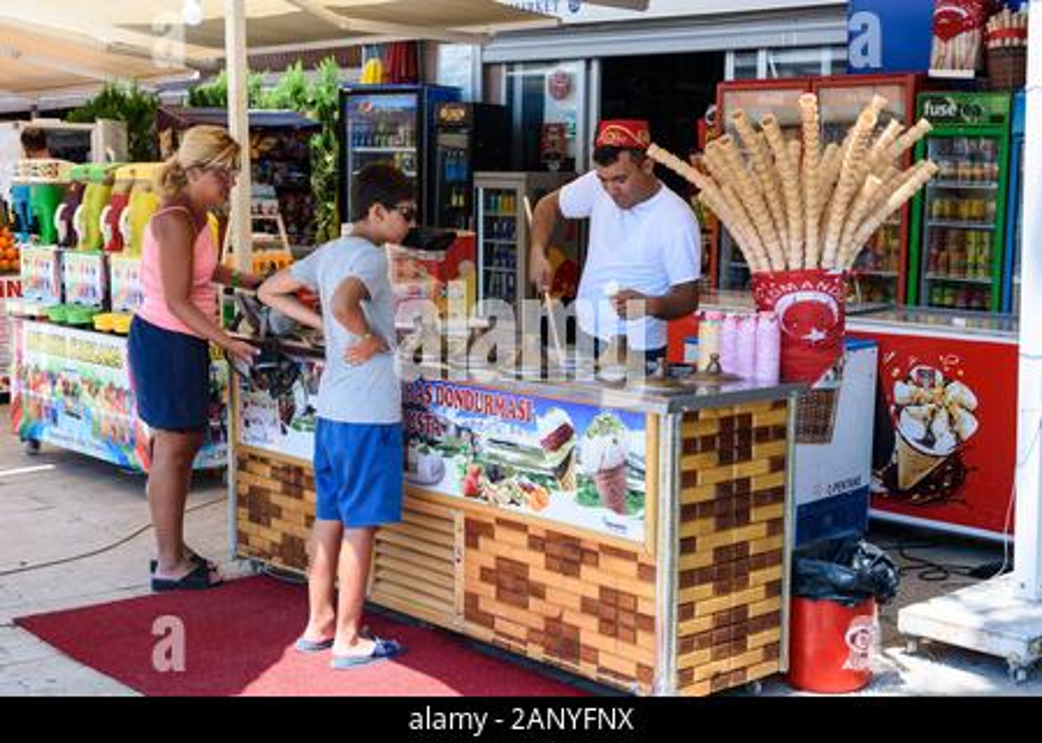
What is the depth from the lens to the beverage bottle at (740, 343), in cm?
461.7
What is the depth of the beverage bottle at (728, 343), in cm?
466.0
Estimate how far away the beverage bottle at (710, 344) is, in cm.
468.0
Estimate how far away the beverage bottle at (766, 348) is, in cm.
459.0
